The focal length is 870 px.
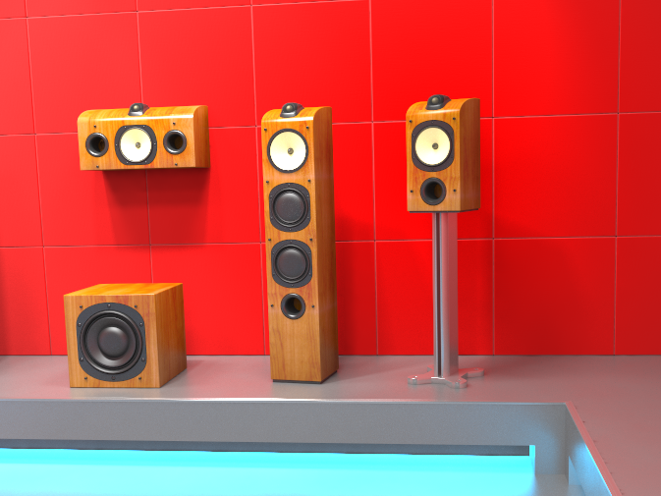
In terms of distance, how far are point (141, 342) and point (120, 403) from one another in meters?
0.26

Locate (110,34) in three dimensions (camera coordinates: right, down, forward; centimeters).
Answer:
(-95, -92, 382)

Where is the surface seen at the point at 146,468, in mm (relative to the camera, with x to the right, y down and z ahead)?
(-662, 796, 3103)

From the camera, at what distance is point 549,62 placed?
358 cm

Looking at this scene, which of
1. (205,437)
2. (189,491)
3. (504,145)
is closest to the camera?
(189,491)

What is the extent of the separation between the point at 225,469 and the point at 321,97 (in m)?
1.60

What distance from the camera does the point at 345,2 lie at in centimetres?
367

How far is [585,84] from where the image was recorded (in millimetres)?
3568

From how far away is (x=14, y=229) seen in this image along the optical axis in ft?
13.0

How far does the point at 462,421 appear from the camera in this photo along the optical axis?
9.68ft

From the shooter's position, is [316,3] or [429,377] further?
[316,3]

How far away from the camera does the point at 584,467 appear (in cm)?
247

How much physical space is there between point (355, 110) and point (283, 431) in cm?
142

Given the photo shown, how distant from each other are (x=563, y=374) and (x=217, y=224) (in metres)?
1.59

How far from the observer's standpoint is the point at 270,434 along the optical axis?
3.05 meters

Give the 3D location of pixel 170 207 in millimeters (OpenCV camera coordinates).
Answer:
(-703, -175, 3846)

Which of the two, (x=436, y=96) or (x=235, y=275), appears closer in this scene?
(x=436, y=96)

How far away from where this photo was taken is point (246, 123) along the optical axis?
148 inches

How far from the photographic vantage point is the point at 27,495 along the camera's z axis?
2.86m

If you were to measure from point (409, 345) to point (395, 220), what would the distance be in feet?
1.78

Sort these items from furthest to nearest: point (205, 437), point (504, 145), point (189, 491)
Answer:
1. point (504, 145)
2. point (205, 437)
3. point (189, 491)

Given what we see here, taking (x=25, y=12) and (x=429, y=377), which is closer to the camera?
(x=429, y=377)

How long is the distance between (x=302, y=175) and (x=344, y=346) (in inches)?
36.1
